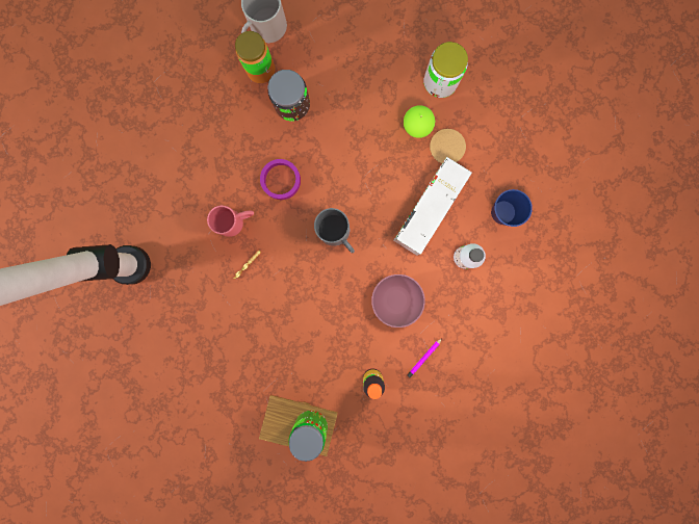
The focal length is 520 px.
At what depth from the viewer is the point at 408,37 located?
4.162ft

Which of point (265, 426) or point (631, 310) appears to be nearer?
point (265, 426)

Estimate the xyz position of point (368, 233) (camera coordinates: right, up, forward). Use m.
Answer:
(0.047, 0.069, 1.256)

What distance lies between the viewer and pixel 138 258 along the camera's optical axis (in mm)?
1228

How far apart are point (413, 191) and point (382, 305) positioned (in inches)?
11.17

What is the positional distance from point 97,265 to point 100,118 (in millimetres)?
444

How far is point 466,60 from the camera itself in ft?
3.70

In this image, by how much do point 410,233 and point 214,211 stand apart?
45.3cm

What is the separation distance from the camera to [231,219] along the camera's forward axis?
125.8 centimetres

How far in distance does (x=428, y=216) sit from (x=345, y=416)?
510mm

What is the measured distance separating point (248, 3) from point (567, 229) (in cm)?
92.6

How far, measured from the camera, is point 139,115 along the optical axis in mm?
1273

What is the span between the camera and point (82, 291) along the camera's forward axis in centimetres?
126.3

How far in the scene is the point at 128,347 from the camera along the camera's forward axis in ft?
4.12

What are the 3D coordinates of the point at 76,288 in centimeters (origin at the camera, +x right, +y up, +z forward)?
(-65.8, -6.4, 126.3)

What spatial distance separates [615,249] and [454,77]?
0.56 meters

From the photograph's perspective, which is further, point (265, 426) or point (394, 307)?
point (394, 307)

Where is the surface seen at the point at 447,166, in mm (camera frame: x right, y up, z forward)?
(225, 218, 1184)

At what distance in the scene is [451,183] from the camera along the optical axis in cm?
118.2

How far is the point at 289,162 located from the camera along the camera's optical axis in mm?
1240
